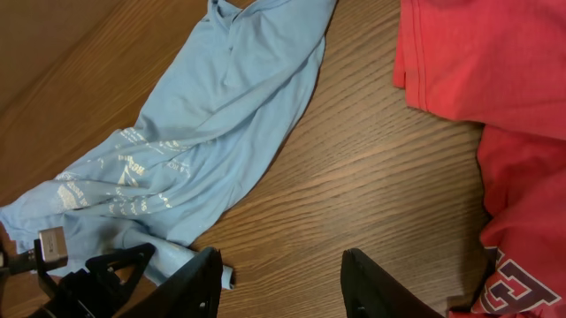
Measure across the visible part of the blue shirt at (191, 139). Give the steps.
True size ≈ 19.4 cm
Opposite edges: (148, 96), (246, 194)
Size in pixels = √((246 - 148)² + (194 - 96)²) = 139 px
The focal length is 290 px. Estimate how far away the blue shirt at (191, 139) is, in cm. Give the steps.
Depth = focal length · true size / size in pixels = 290 · 19.4 / 139 = 40.5 cm
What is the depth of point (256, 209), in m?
0.360
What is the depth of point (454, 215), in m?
0.277
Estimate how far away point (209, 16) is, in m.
0.366
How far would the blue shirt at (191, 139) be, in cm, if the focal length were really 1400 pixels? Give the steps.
Depth = focal length · true size / size in pixels = 1400 · 19.4 / 139 = 195.4 cm
